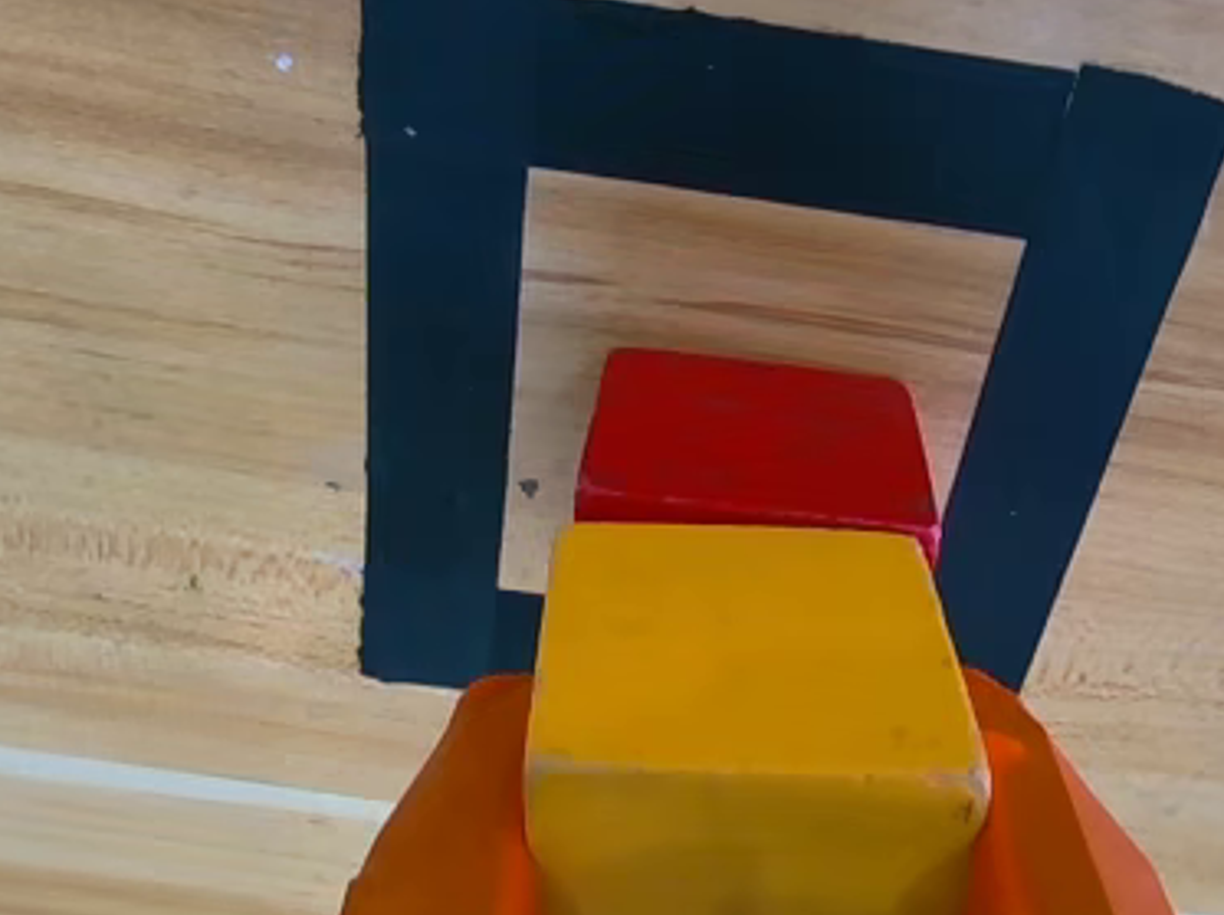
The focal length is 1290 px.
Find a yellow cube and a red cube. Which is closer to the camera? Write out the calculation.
Yellow cube: at (756, 762), depth ≈ 11.3 cm
Red cube: at (703, 437), depth ≈ 14.8 cm
Depths: 11.3 < 14.8
Closer: yellow cube
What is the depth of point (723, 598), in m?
0.127
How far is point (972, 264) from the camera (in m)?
0.161
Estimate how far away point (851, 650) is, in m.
0.122
